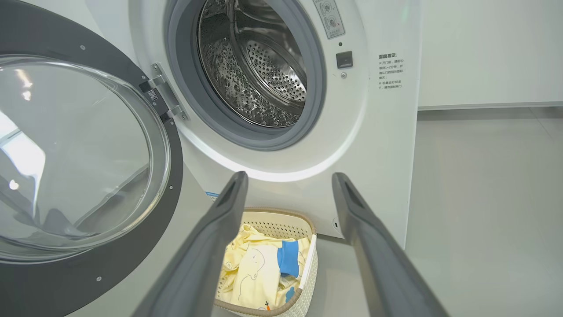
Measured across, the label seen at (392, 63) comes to 3 cm.
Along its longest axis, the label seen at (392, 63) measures 4 cm.
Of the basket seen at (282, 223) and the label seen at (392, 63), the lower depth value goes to the label.
